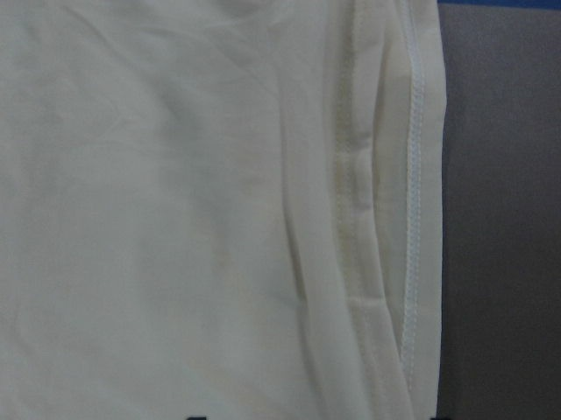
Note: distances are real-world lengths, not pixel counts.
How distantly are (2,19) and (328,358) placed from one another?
29.6 cm

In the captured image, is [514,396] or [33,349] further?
[33,349]

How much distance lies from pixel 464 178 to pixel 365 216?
0.056 meters

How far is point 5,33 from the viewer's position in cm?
26.4

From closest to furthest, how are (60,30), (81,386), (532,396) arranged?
(532,396), (81,386), (60,30)

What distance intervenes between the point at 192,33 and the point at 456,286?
0.206m

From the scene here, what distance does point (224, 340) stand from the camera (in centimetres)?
22.2

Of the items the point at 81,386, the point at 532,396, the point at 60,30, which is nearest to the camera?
the point at 532,396

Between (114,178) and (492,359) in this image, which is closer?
(492,359)

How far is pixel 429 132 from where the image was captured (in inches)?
8.47

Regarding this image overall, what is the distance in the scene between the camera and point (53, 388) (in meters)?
0.233

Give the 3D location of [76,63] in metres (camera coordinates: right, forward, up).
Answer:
(-0.128, 0.252, 0.091)

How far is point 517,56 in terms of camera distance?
0.217 meters

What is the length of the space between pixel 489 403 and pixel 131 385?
0.624 ft

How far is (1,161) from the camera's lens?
0.249 metres

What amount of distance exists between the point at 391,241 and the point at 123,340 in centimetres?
16.0

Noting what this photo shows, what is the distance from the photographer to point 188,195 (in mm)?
234

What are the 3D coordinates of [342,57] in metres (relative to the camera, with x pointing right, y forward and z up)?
(0.034, 0.226, 0.084)

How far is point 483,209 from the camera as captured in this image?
0.213 meters

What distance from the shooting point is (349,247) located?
0.709ft

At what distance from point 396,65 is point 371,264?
109mm

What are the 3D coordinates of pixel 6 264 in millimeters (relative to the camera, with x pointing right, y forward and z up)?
(-164, 241, -34)

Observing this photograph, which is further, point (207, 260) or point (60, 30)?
point (60, 30)
